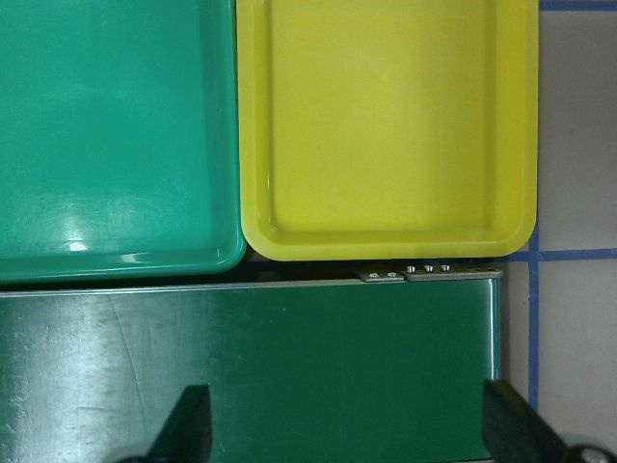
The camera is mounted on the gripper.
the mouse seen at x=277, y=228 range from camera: Mouse not visible.
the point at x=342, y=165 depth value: 42.0 cm.
